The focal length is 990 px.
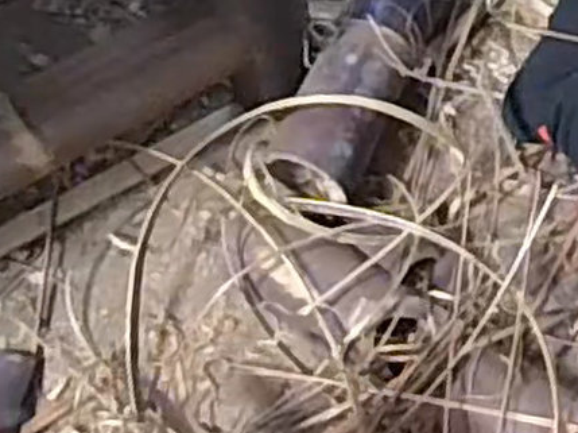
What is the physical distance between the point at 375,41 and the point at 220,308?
0.246 m

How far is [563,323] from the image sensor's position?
75.3 cm

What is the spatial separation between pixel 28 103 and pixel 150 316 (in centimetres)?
18.9

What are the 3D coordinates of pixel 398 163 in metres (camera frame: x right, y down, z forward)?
(0.091, -0.043, 0.823)

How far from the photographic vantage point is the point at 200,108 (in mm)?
860

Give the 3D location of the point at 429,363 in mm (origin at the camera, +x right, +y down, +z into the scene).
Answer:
(100, 105, 693)

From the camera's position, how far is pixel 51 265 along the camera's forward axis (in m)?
0.833

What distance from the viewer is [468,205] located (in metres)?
0.776

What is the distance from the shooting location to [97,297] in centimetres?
82.2

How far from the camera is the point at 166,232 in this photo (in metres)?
0.841

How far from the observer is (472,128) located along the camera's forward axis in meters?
0.833

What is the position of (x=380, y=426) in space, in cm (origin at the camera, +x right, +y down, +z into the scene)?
(6.8, 15.6, 72.0)

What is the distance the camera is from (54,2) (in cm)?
93.7

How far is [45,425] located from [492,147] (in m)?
0.422

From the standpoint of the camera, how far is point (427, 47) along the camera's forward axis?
832 millimetres
